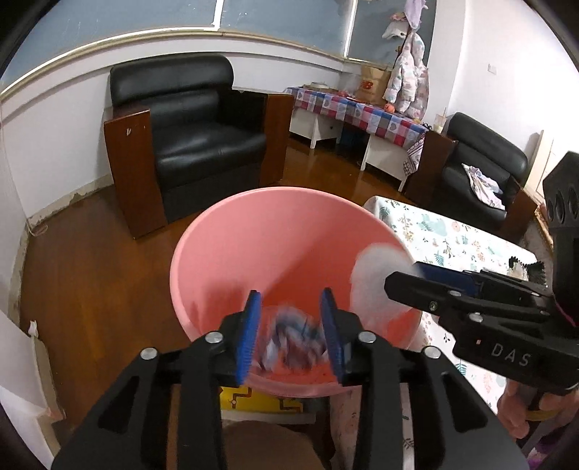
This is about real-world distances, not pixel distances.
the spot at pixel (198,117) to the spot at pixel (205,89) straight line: 214 millimetres
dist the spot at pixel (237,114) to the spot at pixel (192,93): 338 millimetres
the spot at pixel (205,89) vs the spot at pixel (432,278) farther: The spot at pixel (205,89)
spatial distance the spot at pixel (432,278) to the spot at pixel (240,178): 1057 millimetres
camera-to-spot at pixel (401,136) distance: 1289 millimetres
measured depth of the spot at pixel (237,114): 1069 millimetres
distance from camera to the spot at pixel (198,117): 1080 millimetres
